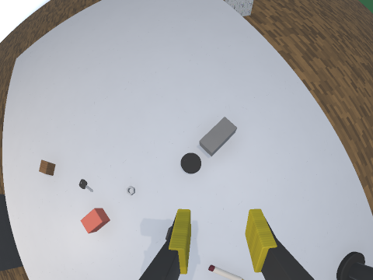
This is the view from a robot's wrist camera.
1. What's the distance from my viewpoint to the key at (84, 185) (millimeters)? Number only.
366
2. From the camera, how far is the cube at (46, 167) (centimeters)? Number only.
36.1
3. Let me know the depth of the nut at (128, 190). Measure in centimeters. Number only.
35.3
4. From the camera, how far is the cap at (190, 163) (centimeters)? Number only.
35.0
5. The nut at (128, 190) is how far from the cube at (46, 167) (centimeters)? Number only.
23.2
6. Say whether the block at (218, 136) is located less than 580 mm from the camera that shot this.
yes
